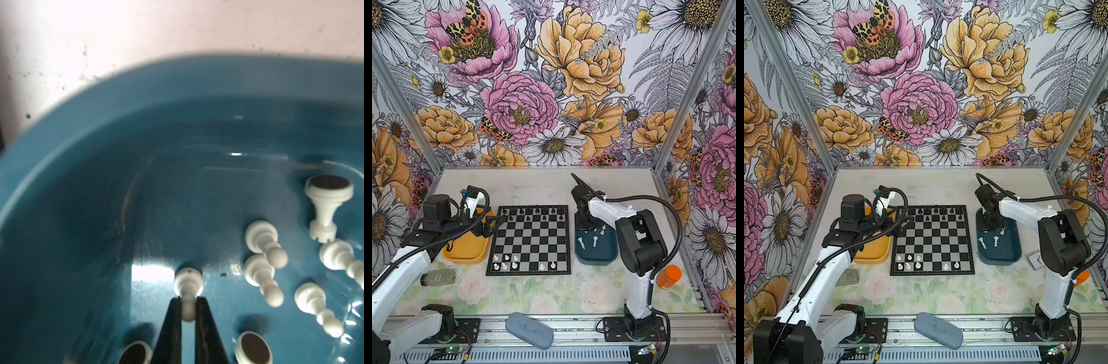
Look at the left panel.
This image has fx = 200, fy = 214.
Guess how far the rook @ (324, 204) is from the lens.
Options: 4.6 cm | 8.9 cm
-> 8.9 cm
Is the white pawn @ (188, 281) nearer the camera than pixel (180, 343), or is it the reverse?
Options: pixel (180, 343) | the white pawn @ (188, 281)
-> pixel (180, 343)
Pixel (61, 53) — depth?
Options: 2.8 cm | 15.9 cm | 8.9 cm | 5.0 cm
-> 8.9 cm
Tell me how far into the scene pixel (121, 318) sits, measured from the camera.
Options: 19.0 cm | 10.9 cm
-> 10.9 cm
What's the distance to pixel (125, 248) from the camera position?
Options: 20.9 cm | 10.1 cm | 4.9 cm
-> 10.1 cm
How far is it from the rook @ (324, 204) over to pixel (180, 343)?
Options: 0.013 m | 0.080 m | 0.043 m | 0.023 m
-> 0.080 m
